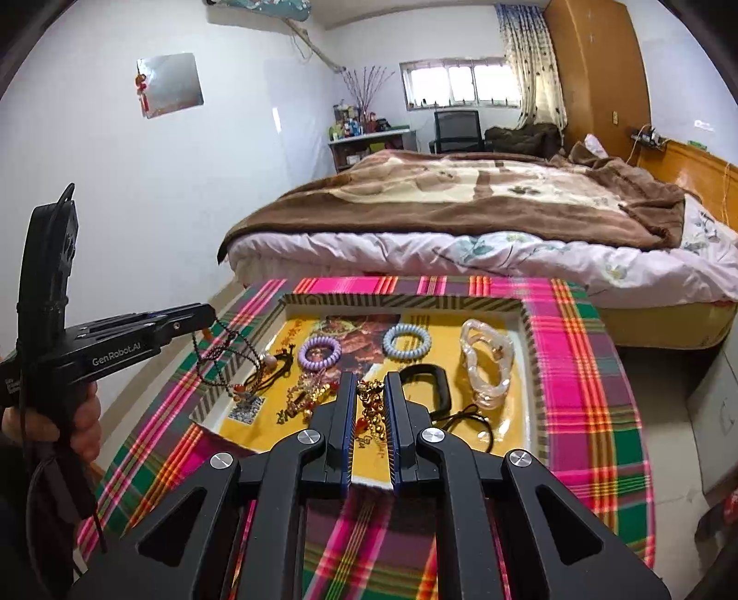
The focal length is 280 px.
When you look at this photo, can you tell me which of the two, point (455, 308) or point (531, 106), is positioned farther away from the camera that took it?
point (531, 106)
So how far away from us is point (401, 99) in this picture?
roughly 222.9 centimetres
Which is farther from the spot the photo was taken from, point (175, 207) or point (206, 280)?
point (206, 280)
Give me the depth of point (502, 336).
roughly 24.6 centimetres
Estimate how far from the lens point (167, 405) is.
roughly 30.0 centimetres
